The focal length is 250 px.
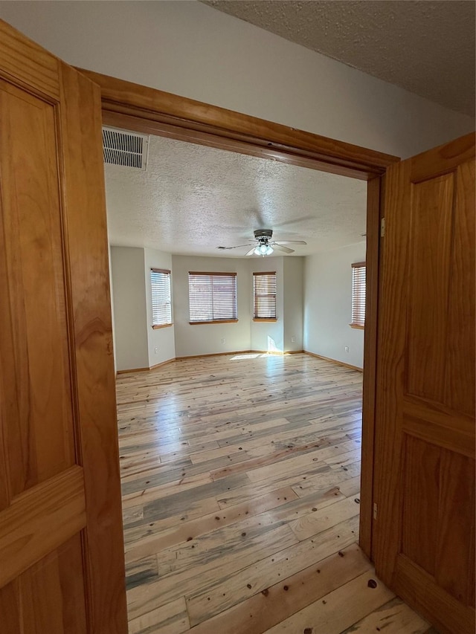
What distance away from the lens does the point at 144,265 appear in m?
4.90

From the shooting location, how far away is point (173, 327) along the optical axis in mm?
5879

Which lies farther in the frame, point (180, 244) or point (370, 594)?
point (180, 244)

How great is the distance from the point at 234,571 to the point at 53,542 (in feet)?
3.86

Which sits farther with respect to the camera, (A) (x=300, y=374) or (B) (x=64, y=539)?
(A) (x=300, y=374)

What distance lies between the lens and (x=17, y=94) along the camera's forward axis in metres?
0.60

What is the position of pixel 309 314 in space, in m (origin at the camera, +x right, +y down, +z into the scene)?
(1.79, -0.06, 6.25)

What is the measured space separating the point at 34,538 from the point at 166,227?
340 centimetres

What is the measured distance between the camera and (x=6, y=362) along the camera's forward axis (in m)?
0.59

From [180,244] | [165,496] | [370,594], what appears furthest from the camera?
[180,244]

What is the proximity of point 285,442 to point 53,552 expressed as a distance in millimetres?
2260

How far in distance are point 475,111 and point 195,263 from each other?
5.14 metres

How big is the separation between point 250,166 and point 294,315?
4.91 meters

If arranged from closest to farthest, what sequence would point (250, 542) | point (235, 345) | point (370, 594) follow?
1. point (370, 594)
2. point (250, 542)
3. point (235, 345)

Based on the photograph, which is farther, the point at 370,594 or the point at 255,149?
the point at 370,594

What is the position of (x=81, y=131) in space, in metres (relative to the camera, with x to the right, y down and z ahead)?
(-0.44, -0.52, 0.71)

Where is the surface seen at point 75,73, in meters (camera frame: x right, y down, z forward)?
(-0.45, -0.67, 0.69)

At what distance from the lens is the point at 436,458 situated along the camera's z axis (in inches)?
42.2

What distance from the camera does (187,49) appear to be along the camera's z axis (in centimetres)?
84

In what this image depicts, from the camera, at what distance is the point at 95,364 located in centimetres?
75

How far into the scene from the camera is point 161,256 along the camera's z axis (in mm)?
5426

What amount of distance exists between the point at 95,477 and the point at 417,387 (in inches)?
50.9

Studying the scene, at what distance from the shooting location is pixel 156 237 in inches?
160
